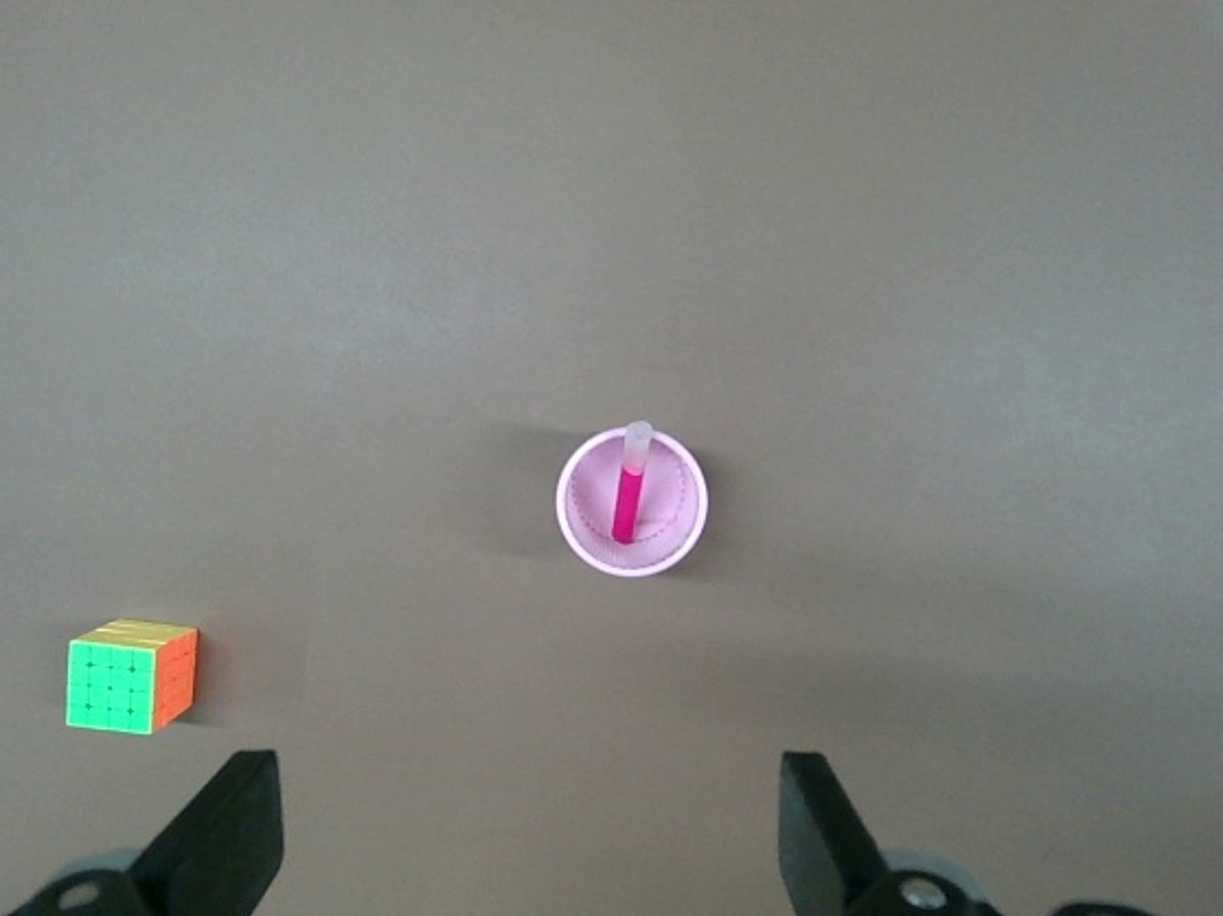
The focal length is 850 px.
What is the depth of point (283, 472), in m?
0.61
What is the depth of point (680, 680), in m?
0.62
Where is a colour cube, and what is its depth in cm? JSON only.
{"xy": [132, 667], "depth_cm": 56.5}
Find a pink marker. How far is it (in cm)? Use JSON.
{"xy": [638, 432], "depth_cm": 49.8}
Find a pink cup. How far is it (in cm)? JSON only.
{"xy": [673, 507], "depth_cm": 59.8}
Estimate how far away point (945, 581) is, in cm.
60.5
